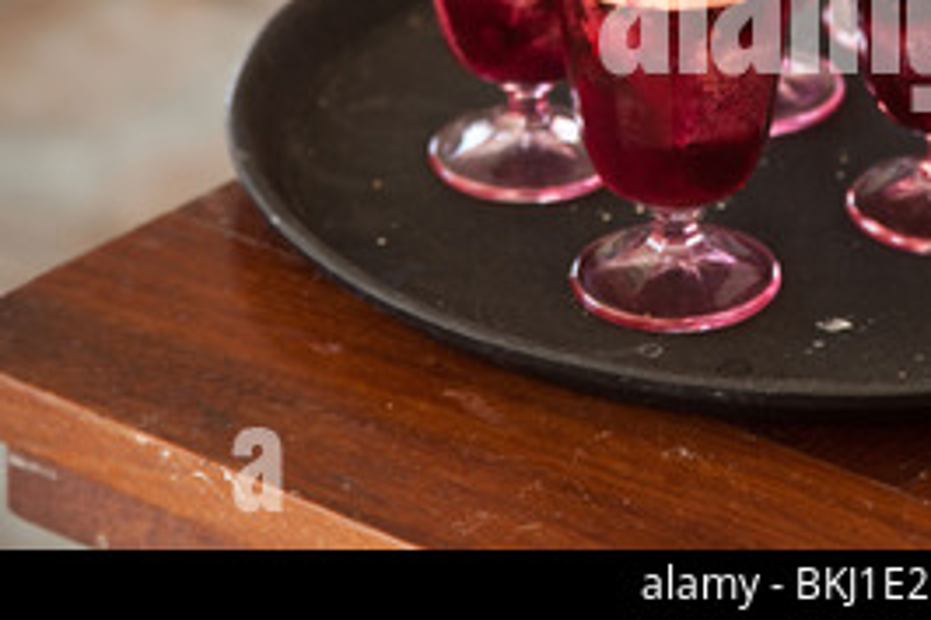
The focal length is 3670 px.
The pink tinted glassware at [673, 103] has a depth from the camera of 39.6 in.
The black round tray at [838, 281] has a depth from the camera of 41.3 in.
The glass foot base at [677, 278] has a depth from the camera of 41.0 in.
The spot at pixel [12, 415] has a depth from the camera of 39.7 in.
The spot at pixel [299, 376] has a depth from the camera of 39.6 in.
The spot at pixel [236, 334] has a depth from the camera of 40.3 in.
